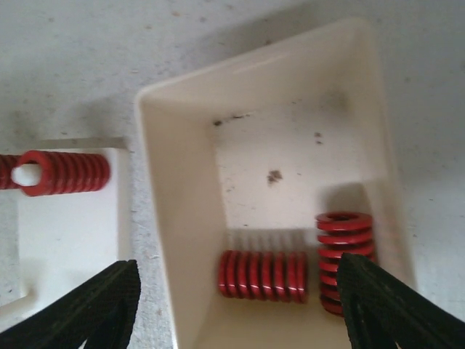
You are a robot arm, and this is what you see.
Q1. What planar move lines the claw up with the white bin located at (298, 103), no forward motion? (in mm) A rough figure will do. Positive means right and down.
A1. (+40, -31)

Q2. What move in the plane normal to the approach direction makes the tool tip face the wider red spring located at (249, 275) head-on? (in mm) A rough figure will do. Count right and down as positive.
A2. (+10, +59)

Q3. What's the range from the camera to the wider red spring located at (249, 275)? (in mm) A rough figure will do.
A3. 169

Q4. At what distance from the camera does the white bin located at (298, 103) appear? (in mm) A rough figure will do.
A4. 181

